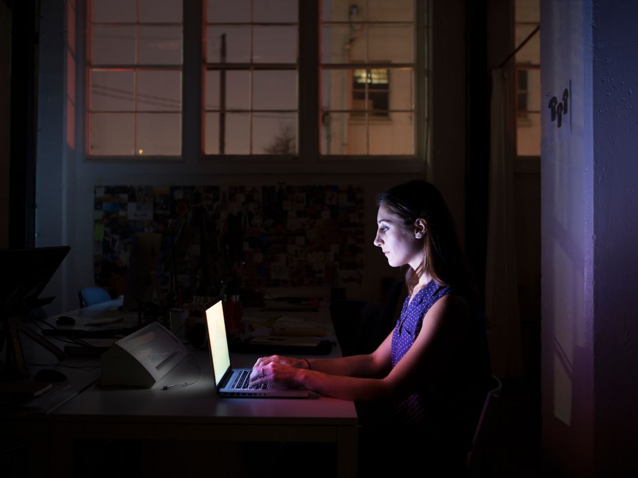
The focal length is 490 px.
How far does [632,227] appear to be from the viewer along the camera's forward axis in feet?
6.76

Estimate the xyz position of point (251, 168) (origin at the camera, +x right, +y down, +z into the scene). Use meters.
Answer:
(-0.64, -0.68, 4.63)

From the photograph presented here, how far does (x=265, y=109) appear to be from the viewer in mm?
4751

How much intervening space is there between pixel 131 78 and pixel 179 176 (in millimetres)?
1142

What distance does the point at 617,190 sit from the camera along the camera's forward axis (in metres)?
2.06

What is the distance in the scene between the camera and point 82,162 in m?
4.63

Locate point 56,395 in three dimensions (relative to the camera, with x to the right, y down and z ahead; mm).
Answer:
(-773, 462, 1425)

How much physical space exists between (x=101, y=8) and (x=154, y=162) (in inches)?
64.4

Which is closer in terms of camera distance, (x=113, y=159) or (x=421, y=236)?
(x=421, y=236)

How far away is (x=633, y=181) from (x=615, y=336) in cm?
66

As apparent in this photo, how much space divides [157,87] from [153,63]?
24 centimetres

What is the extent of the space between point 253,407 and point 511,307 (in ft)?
10.8

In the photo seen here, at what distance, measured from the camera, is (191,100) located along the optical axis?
185 inches

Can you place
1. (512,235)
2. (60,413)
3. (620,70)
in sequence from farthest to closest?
(512,235) → (620,70) → (60,413)

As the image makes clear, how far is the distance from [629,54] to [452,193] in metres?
2.46

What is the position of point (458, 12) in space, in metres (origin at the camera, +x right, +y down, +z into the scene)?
(1.29, -2.09, 4.50)

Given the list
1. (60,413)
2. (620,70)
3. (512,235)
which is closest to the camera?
(60,413)

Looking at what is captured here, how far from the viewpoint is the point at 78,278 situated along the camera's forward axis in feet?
15.1

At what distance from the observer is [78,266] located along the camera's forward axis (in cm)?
461

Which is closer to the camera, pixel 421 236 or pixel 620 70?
pixel 421 236

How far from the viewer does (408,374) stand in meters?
1.32

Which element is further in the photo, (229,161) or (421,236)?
(229,161)

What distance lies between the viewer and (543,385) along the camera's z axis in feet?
8.37
